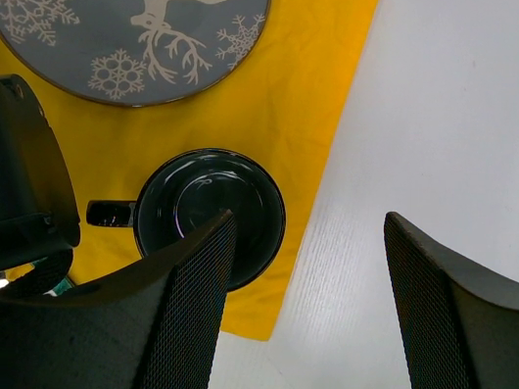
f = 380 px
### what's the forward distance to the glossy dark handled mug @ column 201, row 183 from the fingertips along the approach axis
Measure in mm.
About 101 millimetres.

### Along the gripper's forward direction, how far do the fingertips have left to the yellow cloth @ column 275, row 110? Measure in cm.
About 16.7 centimetres.

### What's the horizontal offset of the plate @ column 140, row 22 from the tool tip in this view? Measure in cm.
Left 13.8 centimetres.

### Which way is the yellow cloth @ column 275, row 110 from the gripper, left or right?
Left.

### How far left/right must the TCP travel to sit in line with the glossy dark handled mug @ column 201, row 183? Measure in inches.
Left 3.4 inches.

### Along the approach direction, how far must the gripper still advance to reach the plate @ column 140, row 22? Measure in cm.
About 20.6 centimetres.

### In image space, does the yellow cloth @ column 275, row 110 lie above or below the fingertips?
Above.

